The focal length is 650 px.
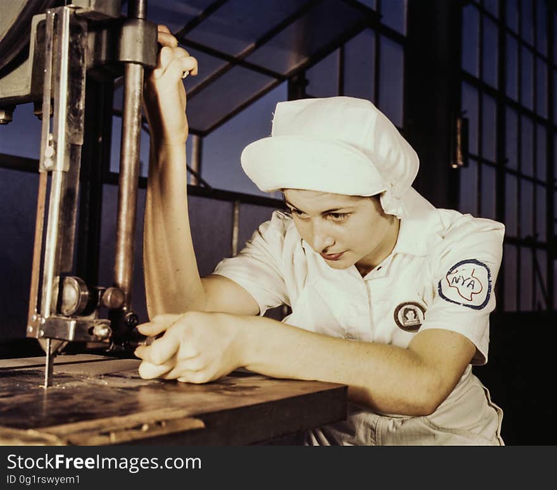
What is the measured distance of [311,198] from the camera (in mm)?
1205

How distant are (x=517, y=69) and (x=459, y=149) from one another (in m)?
2.54

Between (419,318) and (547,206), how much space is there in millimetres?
5837

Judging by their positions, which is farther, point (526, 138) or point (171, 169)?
point (526, 138)

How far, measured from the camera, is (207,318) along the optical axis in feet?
3.04

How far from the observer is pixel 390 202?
1241 millimetres

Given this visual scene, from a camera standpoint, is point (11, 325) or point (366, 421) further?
point (11, 325)

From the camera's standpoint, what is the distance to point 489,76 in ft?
18.8

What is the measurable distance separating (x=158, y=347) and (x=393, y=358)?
0.36m

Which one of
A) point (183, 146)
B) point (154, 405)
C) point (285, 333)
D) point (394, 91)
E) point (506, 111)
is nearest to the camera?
point (154, 405)

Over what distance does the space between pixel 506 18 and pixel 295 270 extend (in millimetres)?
5401

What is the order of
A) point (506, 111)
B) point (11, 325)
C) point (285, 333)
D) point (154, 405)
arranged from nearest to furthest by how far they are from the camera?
1. point (154, 405)
2. point (285, 333)
3. point (11, 325)
4. point (506, 111)

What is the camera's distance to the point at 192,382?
0.95 metres

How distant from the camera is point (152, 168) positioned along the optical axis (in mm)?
1278

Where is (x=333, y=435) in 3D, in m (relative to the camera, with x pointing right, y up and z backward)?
(0.12, -0.42, -1.41)

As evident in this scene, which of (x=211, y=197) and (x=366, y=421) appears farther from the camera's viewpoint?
(x=211, y=197)

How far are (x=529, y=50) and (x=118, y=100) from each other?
5.44 m

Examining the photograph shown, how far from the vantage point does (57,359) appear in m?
1.19

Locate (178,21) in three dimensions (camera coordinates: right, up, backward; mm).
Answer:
(-386, 866, -2498)

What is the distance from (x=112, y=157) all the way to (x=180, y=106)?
110 centimetres

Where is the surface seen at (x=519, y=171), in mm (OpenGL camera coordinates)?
(2300, 696, -6148)

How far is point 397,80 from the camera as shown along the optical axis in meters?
4.46

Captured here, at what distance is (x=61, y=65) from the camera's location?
0.86 meters
